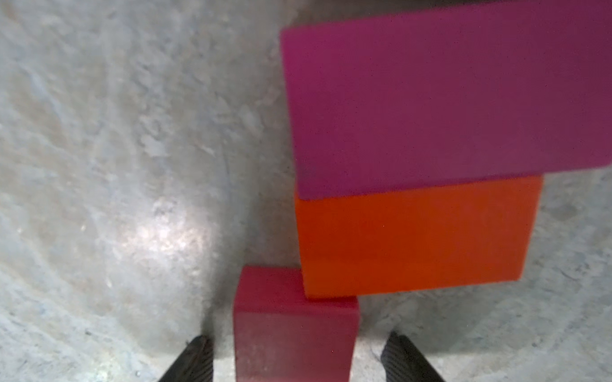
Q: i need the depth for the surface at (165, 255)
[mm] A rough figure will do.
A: 83 millimeters
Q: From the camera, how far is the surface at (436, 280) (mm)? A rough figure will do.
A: 70 millimeters
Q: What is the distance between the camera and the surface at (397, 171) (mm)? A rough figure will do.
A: 59 millimeters
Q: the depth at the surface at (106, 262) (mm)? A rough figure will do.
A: 83 millimeters
